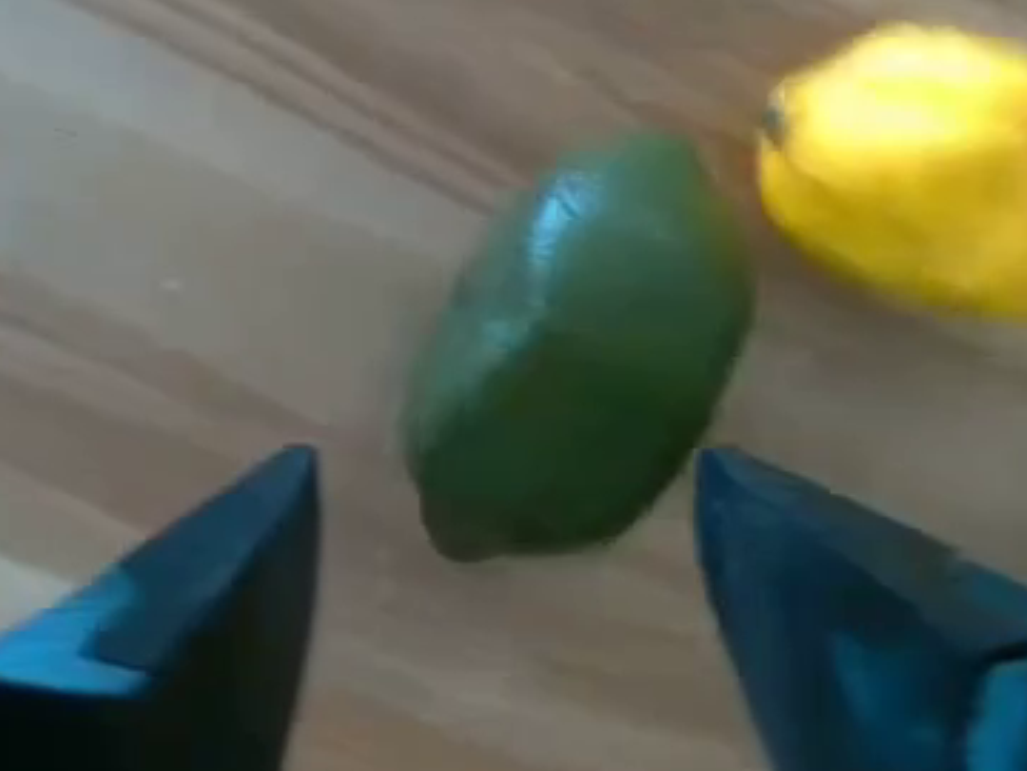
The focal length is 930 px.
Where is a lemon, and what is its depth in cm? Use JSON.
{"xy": [971, 169], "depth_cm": 13.8}
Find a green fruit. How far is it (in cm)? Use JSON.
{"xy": [580, 344], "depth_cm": 13.3}
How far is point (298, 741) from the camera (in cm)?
19.1
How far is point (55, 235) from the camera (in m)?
0.175
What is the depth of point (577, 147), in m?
0.176
